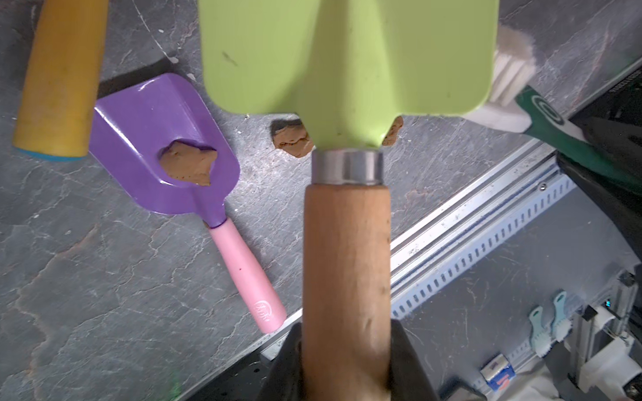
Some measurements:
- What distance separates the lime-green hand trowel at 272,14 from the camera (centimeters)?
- 6.0 cm.
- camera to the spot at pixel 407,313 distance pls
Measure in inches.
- 15.3 in.
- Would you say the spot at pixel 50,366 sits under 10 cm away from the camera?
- No.
